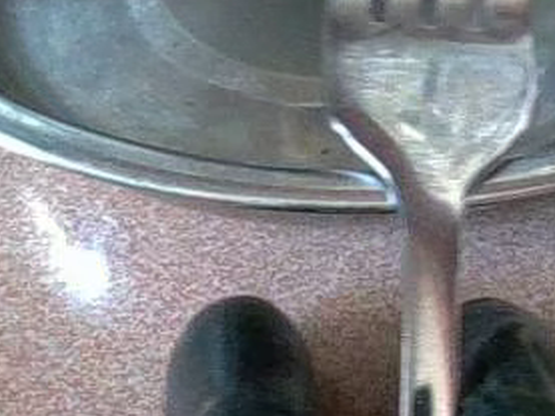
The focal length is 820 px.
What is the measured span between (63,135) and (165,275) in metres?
0.032

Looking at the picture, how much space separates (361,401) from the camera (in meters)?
0.110

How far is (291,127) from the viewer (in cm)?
14.2

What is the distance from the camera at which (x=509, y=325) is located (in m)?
0.094

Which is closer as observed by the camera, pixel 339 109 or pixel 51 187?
pixel 339 109

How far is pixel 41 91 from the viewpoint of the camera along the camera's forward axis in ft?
0.484

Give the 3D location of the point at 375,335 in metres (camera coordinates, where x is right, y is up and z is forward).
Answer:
(0.014, -0.019, 0.116)

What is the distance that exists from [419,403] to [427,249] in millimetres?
22

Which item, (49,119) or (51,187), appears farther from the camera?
(51,187)

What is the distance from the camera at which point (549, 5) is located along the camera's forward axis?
6.19 inches

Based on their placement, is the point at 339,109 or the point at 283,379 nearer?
the point at 283,379

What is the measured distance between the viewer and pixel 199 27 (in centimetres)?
15.9

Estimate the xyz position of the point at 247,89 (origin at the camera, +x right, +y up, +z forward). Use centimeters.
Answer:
(-0.5, 2.1, 14.9)

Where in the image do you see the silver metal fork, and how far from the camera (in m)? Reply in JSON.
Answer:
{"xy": [433, 55], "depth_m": 0.108}

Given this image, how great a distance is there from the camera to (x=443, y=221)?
0.096 m

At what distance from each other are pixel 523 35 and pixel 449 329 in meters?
0.045

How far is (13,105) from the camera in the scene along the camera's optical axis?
10.4 centimetres

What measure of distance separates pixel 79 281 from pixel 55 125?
0.031 metres
